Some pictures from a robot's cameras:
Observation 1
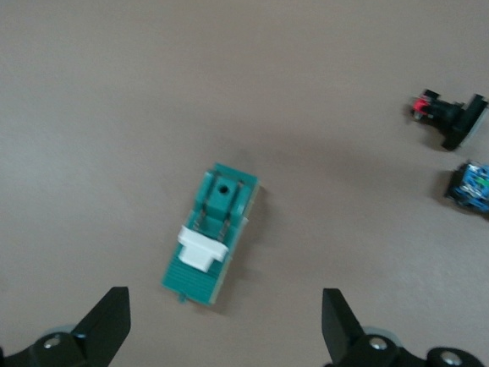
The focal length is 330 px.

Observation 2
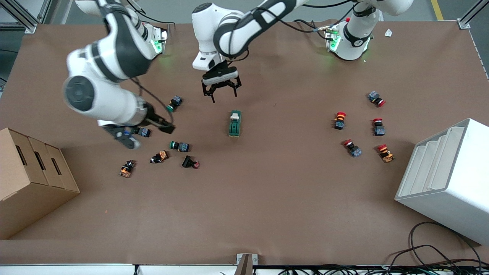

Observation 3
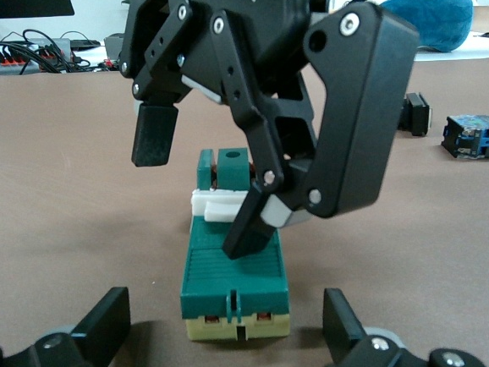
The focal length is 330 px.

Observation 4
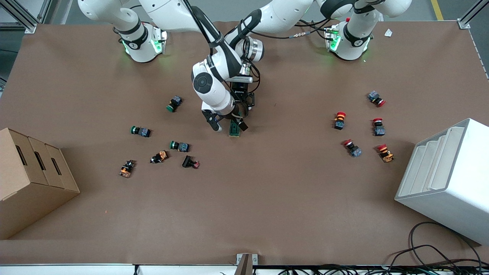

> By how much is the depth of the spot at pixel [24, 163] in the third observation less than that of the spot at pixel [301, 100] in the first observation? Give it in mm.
55 mm
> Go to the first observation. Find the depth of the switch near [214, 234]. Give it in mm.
278 mm
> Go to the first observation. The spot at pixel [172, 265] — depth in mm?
273 mm
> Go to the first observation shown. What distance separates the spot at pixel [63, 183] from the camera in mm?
326 mm
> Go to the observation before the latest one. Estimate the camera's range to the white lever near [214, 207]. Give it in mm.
153 mm
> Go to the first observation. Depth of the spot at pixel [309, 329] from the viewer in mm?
284 mm
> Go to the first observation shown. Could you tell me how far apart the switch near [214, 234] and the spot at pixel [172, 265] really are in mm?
43 mm
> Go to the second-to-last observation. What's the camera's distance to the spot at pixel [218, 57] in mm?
119 mm
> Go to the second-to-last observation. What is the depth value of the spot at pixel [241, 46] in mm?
114 mm
